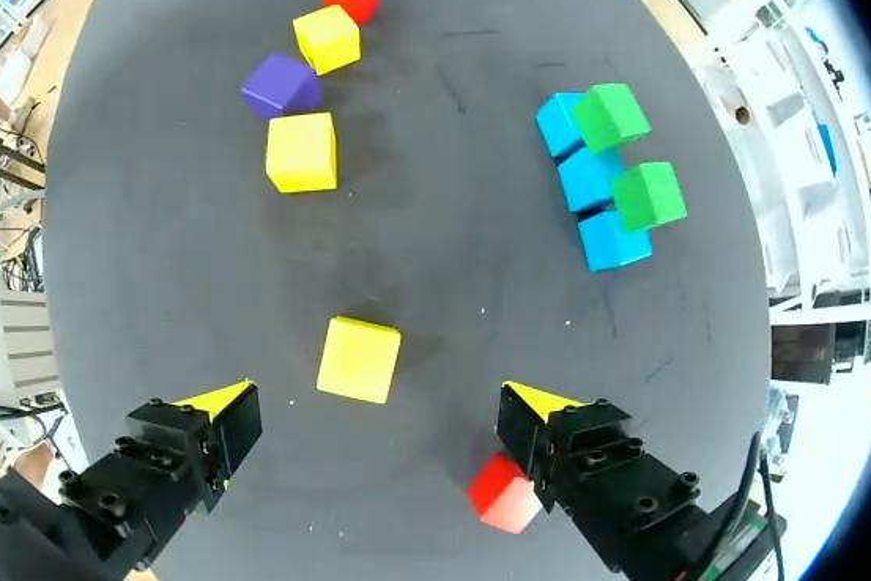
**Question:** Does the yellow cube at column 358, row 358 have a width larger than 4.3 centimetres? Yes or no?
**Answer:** No

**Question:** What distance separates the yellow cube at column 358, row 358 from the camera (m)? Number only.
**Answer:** 0.130

